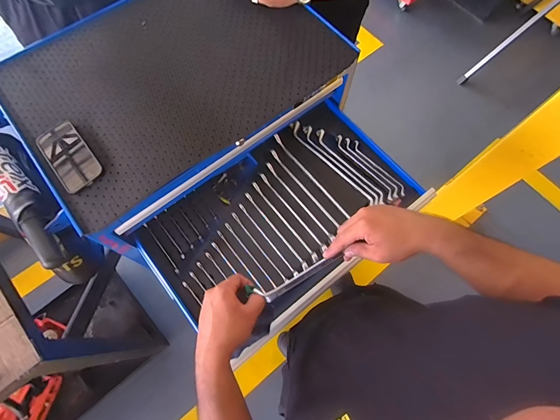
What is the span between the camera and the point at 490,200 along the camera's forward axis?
1.591 meters

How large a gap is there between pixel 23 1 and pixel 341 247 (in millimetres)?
1149

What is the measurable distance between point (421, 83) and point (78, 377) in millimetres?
2258

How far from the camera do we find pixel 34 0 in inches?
36.71

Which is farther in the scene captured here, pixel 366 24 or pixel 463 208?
pixel 366 24

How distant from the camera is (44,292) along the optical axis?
1.141 m

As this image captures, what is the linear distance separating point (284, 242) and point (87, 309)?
108.0 cm

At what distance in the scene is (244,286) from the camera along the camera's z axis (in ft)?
1.695

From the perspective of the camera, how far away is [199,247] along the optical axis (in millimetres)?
734

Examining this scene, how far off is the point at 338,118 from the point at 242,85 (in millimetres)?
281

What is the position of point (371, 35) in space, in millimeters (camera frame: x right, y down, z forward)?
(544, -1033, 1948)

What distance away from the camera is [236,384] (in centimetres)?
45.4

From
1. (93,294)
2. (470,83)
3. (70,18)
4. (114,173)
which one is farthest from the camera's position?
(470,83)

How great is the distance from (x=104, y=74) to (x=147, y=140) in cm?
20.1

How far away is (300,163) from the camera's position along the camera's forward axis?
2.635 feet

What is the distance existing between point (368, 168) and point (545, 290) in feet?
1.566

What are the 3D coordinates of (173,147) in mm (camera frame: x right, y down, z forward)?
(-201, -118, 621)

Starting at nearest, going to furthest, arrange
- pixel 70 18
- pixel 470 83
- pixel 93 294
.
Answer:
pixel 70 18
pixel 93 294
pixel 470 83

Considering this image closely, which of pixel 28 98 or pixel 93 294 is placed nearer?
pixel 28 98

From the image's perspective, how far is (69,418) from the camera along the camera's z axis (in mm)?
1274

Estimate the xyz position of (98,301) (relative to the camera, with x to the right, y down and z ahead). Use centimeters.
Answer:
(-77.5, 39.2, 140.5)

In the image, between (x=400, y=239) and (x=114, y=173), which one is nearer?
(x=400, y=239)

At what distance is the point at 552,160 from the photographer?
1.490 m
